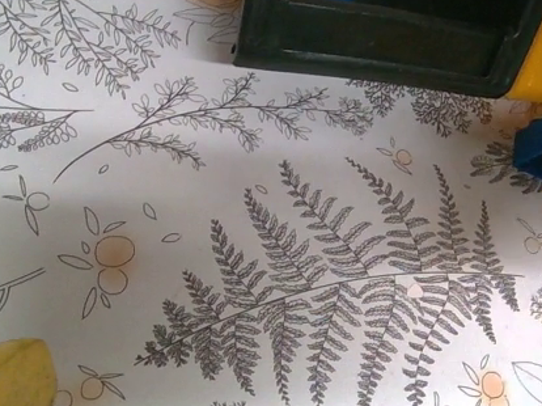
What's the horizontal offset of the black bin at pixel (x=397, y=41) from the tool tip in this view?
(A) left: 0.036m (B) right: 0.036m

(B)

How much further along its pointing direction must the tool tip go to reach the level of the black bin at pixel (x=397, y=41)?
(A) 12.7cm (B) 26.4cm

(A)

